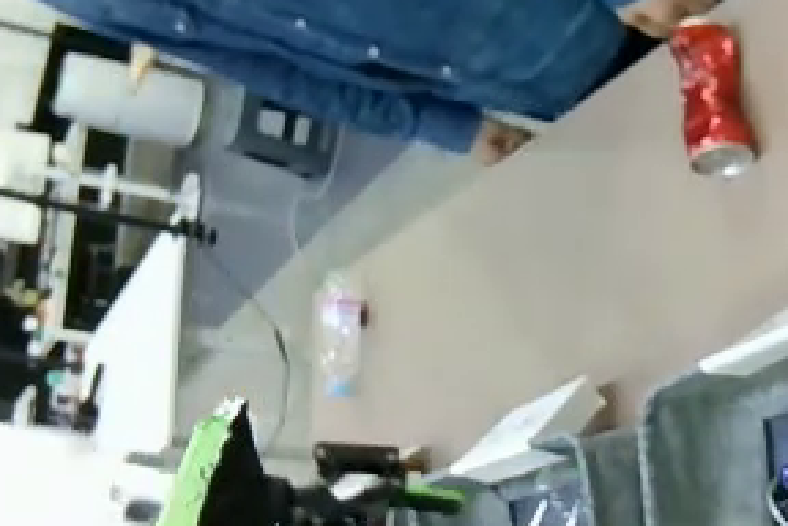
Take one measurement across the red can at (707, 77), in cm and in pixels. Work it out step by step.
Actual size ≈ 13.3 cm
Edges: (697, 21), (727, 177)
Apparent size = √((727 − 697)² + (177 − 21)²) = 159 px
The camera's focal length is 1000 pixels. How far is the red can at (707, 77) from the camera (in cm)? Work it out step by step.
Distance = focal length × actual size ÷ apparent size = 1000 × 13.3 ÷ 159 = 83.6 cm
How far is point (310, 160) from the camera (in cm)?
365.0
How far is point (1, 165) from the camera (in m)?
4.855
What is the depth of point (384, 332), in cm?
128.5
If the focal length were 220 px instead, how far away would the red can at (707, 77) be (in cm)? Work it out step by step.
Distance = focal length × actual size ÷ apparent size = 220 × 13.3 ÷ 159 = 18.4 cm
